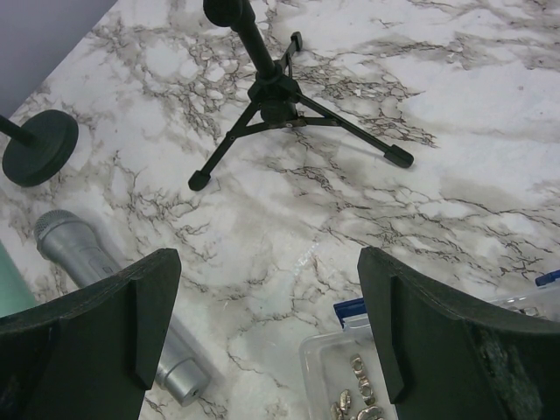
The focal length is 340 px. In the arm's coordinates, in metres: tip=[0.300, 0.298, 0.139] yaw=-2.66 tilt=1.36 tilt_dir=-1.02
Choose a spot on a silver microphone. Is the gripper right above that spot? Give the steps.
Silver microphone: at (66, 241)
Where the gripper would land: (326, 310)
Gap right in the picture ≈ -0.226 m
Gap up in the picture ≈ 0.070 m
Picture right, in the arm's axes = (cos(yaw), sin(yaw)) = (cos(-2.66), sin(-2.66)) = (-0.886, -0.463)
Picture up, in the arm's axes = (-sin(yaw), cos(yaw)) = (0.463, -0.886)
Move = gap right × picture right + gap up × picture up = -0.226 × (-0.886, -0.463) + 0.070 × (0.463, -0.886) = (0.233, 0.043) m
New position = tip + move = (0.300, 0.298) + (0.233, 0.043) = (0.533, 0.341) m
Distance to move = √(0.233² + 0.043²) = 0.237 m
Lined up (within 0.02 m)? 0.237 ≥ 0.02, so no
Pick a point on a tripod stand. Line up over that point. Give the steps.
Tripod stand: at (275, 94)
Where the gripper would land: (326, 310)
Gap right in the picture ≈ -0.016 m
Gap up in the picture ≈ 0.155 m
Picture right, in the arm's axes = (cos(yaw), sin(yaw)) = (cos(-2.66), sin(-2.66)) = (-0.886, -0.463)
Picture up, in the arm's axes = (-sin(yaw), cos(yaw)) = (0.463, -0.886)
Move = gap right × picture right + gap up × picture up = -0.016 × (-0.886, -0.463) + 0.155 × (0.463, -0.886) = (0.086, -0.130) m
New position = tip + move = (0.300, 0.298) + (0.086, -0.130) = (0.386, 0.168) m
Distance to move = √(0.086² + (-0.130)²) = 0.156 m
Lined up before the move (within 0.02 m)? 0.156 ≥ 0.02, so no
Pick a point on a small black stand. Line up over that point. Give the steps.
Small black stand: at (41, 144)
Where the gripper would land: (326, 310)
Gap right in the picture ≈ -0.339 m
Gap up in the picture ≈ 0.221 m
Picture right, in the arm's axes = (cos(yaw), sin(yaw)) = (cos(-2.66), sin(-2.66)) = (-0.886, -0.463)
Picture up, in the arm's axes = (-sin(yaw), cos(yaw)) = (0.463, -0.886)
Move = gap right × picture right + gap up × picture up = -0.339 × (-0.886, -0.463) + 0.221 × (0.463, -0.886) = (0.403, -0.039) m
New position = tip + move = (0.300, 0.298) + (0.403, -0.039) = (0.703, 0.259) m
Distance to move = √(0.403² + (-0.039)²) = 0.405 m
Lined up before the move (within 0.02 m)? 0.405 ≥ 0.02, so no
